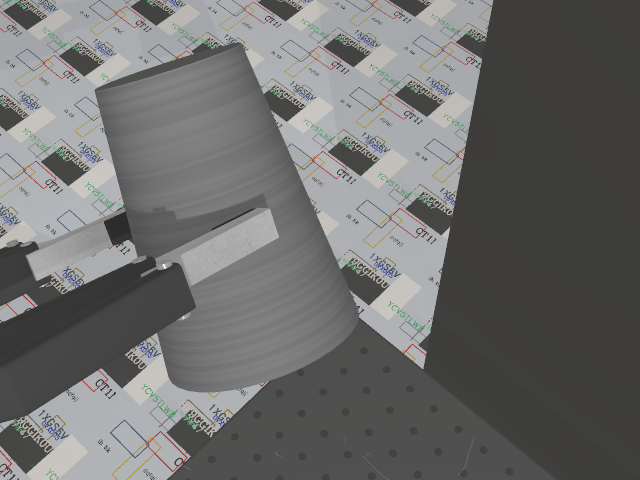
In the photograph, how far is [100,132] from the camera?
187.0 cm

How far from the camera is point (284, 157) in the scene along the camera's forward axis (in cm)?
32.7

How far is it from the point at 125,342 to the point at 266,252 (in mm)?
82

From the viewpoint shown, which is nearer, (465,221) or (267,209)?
(267,209)

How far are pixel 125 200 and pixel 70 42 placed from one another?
1803mm

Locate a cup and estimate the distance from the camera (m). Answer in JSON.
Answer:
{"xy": [204, 177], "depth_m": 0.306}

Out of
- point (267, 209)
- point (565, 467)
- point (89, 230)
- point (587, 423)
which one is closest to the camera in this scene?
point (267, 209)

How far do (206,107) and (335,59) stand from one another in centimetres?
170.0

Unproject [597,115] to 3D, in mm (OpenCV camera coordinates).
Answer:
(155, -70, 505)

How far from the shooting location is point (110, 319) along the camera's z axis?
0.240 meters

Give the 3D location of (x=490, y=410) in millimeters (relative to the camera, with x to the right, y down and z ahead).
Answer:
(165, 165, 875)

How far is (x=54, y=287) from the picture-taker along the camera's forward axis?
1.675m

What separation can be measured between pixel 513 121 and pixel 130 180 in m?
0.314

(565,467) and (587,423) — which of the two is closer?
(587,423)

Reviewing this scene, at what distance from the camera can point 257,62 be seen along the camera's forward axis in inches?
77.40

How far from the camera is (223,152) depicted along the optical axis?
0.307 meters

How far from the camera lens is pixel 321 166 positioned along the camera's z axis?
1813 mm

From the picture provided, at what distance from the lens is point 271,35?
2.008m
